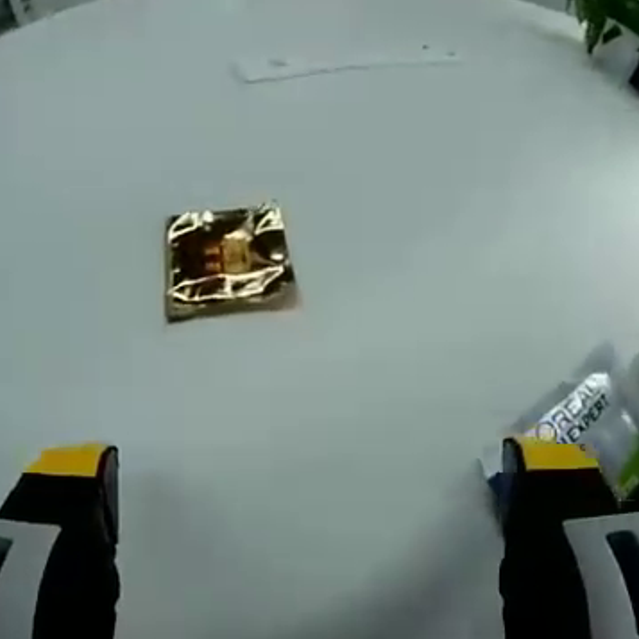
<question>is the gold foil sachet located at (x=224, y=255) thinner than 30 millimeters across
Write 1 for yes and 0 for no.</question>
<answer>0</answer>
<question>depth from camera for the gold foil sachet located at (x=224, y=255)
Roughly is fine.</question>
<answer>193 millimeters</answer>
